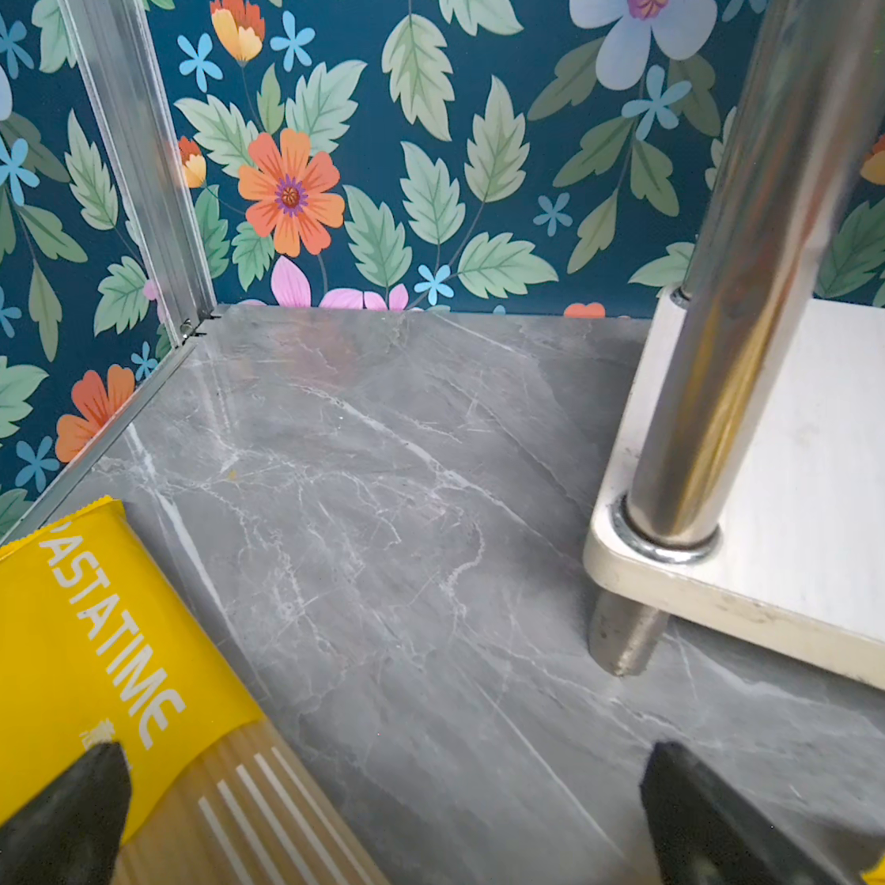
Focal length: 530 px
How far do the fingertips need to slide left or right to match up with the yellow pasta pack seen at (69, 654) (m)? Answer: Left 0.111 m.
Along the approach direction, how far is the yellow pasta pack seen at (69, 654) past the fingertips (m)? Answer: Approx. 0.080 m.
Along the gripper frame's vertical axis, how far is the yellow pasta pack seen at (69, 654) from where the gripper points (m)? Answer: Down 0.050 m.
